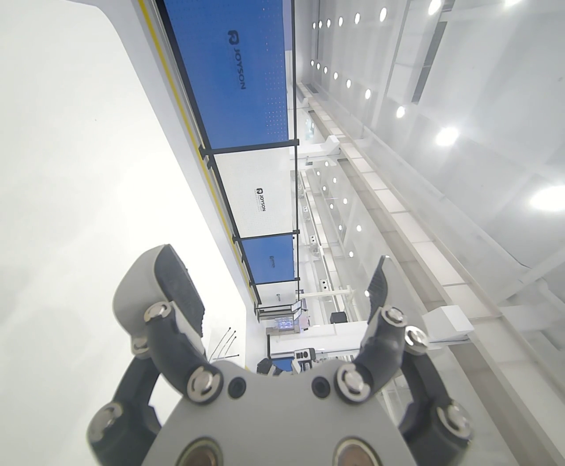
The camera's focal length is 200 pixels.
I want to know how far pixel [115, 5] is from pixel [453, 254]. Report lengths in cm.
426.7

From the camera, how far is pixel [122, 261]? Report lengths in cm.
25.6

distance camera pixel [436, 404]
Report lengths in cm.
6.2

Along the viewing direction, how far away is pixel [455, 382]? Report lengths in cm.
261.3

